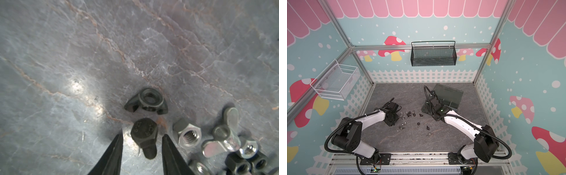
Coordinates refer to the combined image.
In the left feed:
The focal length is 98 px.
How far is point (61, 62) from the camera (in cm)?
7.5
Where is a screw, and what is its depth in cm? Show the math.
Location: (145, 138)
Edge pixels: (131, 137), (156, 139)
Apparent size = sqrt((156 - 131)^2 + (139 - 137)^2) = 25 px
True size: about 2.1 cm
Distance from the camera = focal length * true size / apparent size = 98 * 2.1 / 25 = 8.2 cm
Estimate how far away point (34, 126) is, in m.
0.083
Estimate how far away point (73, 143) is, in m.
0.091
